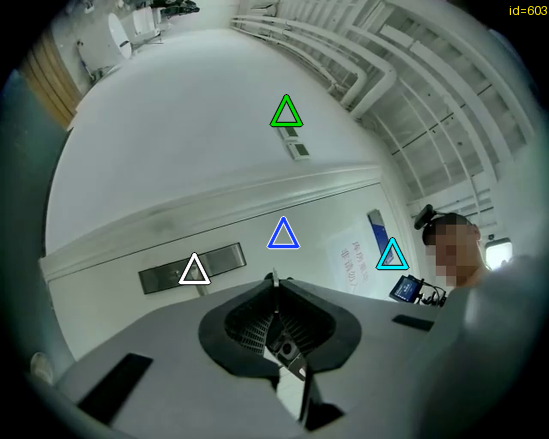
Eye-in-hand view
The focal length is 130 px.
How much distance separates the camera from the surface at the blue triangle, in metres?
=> 0.413
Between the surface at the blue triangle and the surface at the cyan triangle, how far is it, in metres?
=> 0.637
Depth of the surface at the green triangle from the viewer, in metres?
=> 0.582
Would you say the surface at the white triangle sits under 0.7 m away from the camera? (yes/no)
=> Yes.
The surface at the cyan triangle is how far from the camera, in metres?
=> 0.539
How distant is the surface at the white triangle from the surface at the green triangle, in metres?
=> 0.817
